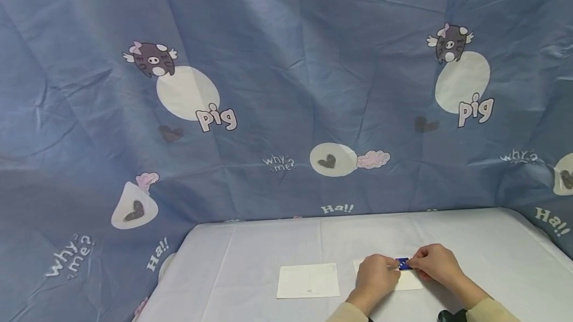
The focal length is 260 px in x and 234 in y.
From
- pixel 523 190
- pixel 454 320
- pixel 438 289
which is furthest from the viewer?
pixel 523 190

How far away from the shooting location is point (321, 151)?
66.6cm

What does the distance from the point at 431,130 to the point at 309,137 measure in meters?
0.28

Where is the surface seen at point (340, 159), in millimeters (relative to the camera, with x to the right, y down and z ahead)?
(139, -4, 671)

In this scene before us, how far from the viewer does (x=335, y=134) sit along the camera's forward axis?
2.074 feet

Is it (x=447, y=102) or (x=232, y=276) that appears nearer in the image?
(x=447, y=102)

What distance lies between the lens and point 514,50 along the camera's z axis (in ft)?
1.63

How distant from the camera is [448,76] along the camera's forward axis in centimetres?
51.2

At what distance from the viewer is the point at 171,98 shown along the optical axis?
61.2 cm

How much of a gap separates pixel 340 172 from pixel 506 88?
0.42 m

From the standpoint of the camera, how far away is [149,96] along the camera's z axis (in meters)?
0.61

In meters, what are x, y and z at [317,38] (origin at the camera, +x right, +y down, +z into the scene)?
(0.061, -0.269, 0.511)

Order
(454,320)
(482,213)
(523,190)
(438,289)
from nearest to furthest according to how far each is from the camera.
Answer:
1. (454,320)
2. (438,289)
3. (523,190)
4. (482,213)

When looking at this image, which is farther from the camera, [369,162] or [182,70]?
[369,162]

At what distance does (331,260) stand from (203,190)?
0.41 m

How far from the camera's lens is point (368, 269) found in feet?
1.84

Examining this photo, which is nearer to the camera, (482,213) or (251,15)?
(251,15)

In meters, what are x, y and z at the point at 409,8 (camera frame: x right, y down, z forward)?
(0.220, -0.304, 0.449)

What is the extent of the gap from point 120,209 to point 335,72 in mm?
531

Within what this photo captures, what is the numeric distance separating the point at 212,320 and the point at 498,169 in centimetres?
79.0

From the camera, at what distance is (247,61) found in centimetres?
53.7

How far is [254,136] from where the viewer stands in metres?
0.67

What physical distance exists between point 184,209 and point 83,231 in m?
0.29
